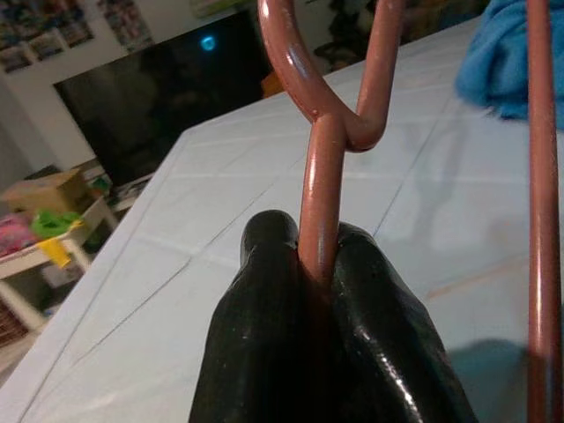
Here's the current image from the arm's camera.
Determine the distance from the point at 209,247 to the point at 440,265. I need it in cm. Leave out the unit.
14.6
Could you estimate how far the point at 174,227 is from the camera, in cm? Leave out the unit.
29.4
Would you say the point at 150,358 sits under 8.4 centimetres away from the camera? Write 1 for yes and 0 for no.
0
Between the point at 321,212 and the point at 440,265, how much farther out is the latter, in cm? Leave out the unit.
7.1
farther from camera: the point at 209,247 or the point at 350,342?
point at 209,247
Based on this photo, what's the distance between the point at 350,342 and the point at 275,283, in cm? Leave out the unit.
1.6
